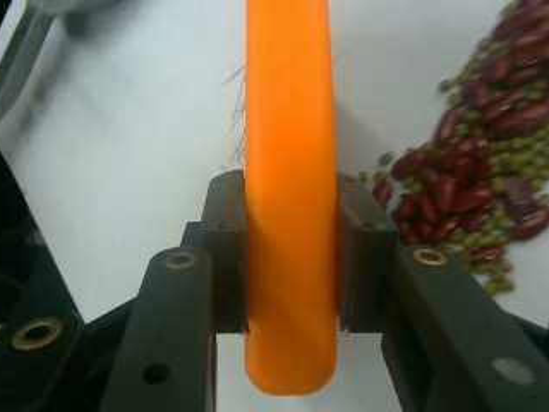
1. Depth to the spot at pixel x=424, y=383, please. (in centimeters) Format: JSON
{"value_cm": 6.5}
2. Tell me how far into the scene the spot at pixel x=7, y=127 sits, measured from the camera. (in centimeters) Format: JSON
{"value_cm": 36.6}
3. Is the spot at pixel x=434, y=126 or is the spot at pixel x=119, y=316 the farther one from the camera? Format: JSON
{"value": "spot at pixel x=434, y=126"}
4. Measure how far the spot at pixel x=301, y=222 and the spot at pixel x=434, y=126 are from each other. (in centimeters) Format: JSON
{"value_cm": 9.1}
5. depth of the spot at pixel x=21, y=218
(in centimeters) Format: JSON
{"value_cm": 131.4}
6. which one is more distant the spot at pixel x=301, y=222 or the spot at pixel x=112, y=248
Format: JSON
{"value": "spot at pixel x=112, y=248"}
